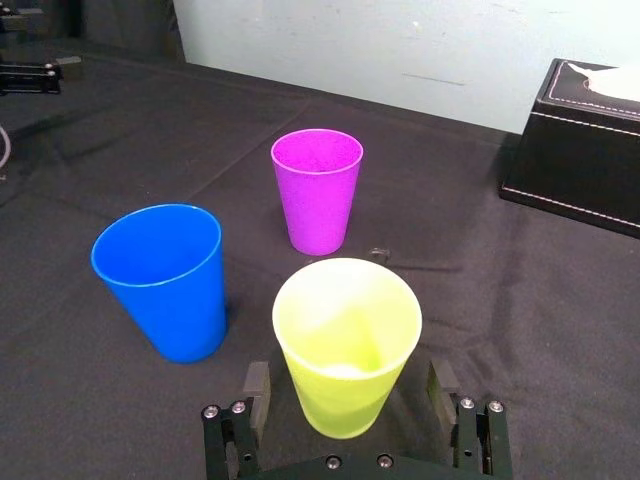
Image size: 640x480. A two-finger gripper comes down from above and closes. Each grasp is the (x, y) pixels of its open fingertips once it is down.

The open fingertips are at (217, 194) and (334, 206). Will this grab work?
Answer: No

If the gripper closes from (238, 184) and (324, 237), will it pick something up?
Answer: No

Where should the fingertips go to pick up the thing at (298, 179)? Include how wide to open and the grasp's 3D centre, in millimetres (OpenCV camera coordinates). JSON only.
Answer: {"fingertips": [[259, 185], [374, 185]], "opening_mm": 85, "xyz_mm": [-5, -45, 291]}

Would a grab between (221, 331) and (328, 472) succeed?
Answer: No

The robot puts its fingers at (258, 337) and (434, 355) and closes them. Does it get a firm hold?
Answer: Yes

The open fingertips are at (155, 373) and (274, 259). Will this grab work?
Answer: No

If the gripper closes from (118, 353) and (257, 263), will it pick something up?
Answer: Yes

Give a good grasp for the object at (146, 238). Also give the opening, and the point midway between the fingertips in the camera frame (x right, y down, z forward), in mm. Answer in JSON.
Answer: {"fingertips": [[90, 308], [244, 255]], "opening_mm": 86, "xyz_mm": [-85, 19, 220]}

